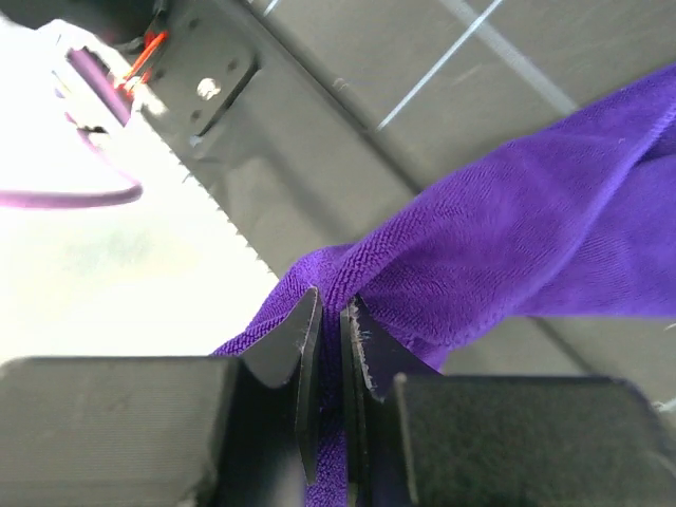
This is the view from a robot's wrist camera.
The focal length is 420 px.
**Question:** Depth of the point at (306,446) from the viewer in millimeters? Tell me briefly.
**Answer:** Its depth is about 84mm.

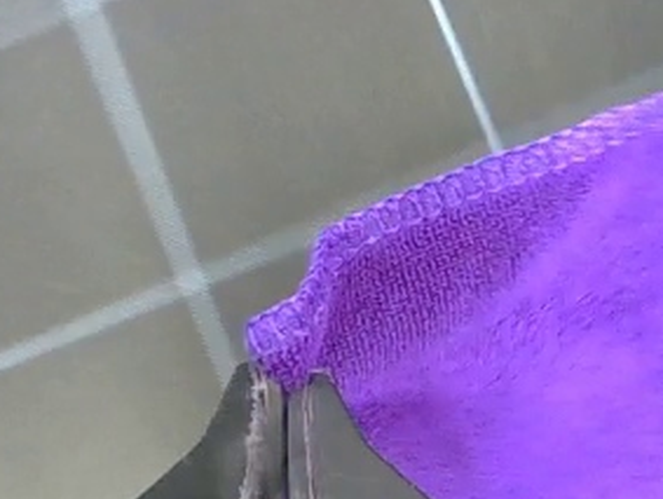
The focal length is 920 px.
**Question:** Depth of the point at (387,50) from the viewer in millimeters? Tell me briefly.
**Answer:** Its depth is about 297mm.

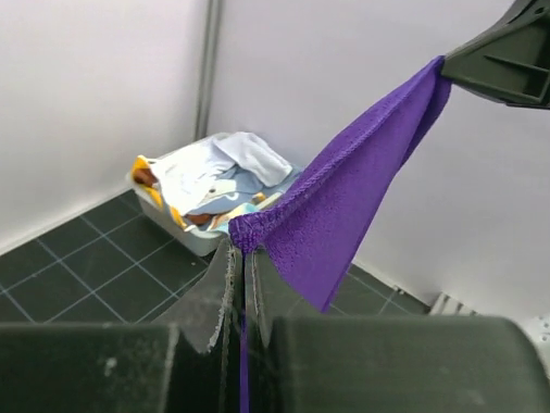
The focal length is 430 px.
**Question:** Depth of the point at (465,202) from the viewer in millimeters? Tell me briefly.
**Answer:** Its depth is about 855mm.

